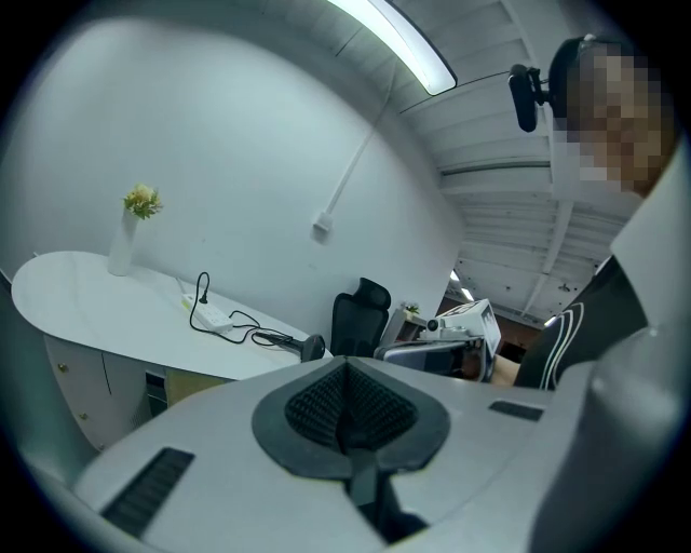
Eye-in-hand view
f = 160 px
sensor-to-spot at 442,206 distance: 5.4 ft.
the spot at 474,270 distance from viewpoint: 10.5 ft.
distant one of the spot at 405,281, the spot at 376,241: The spot at 405,281.
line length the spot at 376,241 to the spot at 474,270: 11.1 ft.
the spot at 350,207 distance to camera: 3.3 ft.
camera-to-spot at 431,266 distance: 5.6 ft.
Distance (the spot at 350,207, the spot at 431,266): 4.0 ft.
